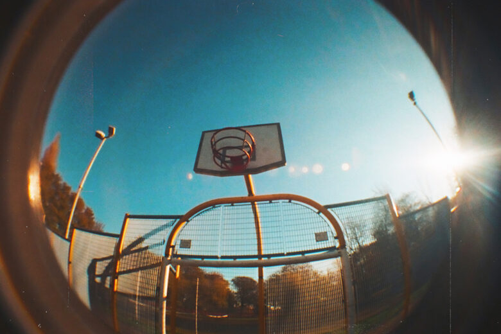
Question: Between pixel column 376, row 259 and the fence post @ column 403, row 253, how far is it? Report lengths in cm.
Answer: Approx. 43.6 cm.

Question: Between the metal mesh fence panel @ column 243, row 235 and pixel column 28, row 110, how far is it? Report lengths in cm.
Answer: Approx. 403.4 cm.

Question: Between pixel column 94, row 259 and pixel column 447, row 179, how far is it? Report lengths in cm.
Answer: Approx. 628.2 cm.

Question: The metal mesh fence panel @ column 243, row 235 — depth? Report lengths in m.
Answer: Approx. 4.678 m.

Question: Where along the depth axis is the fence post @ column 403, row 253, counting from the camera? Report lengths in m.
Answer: Approx. 4.000 m.

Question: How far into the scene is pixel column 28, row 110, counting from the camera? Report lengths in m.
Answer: Approx. 3.425 m.

